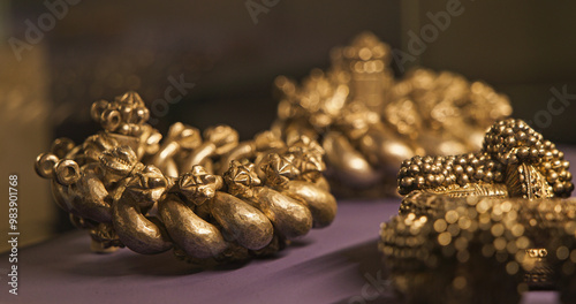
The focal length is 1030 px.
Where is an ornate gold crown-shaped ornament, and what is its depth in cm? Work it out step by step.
Pixel: (188, 187)
Edges: (36, 168), (335, 203)
Size in the image = sqrt((335 - 36)^2 + (203 - 168)^2) = 301 px
Actual size: about 9.0 cm
Depth = focal length * actual size / size in the image = 1030 * 9.0 / 301 = 30.8 cm
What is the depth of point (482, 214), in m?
0.26
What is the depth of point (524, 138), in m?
0.30
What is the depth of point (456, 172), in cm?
30.1
